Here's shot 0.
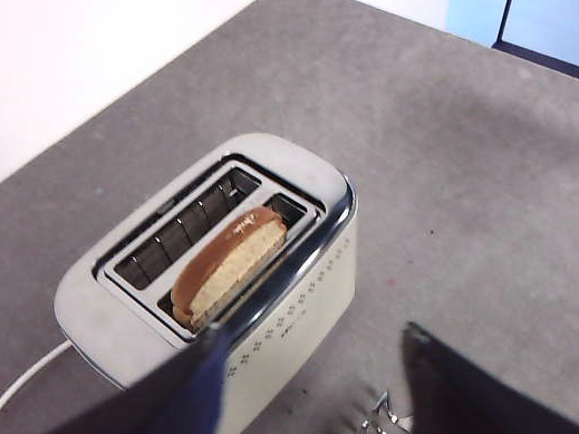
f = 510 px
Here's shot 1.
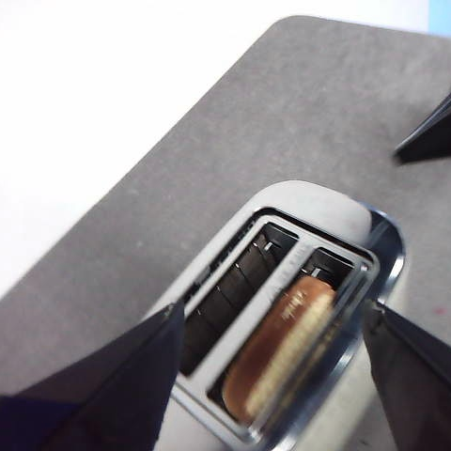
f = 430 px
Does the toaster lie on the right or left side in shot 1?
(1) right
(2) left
1
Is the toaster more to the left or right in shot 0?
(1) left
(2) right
1
